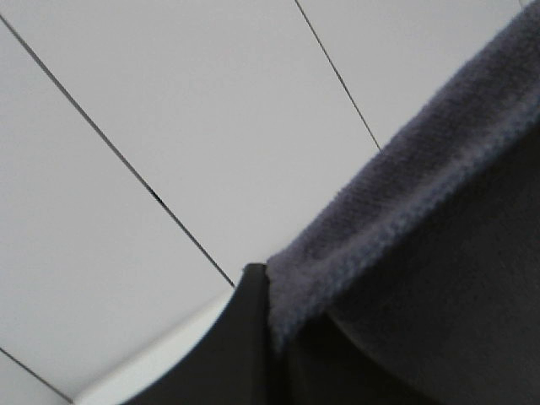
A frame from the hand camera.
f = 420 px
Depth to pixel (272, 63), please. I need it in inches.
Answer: 29.1 in
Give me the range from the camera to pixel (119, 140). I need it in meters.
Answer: 0.695 m
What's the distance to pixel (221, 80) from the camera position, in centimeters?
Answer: 72.1 cm
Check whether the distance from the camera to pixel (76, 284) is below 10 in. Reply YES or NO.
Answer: NO
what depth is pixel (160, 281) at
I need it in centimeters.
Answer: 77.6 cm
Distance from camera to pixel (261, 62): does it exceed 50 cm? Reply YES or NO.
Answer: YES
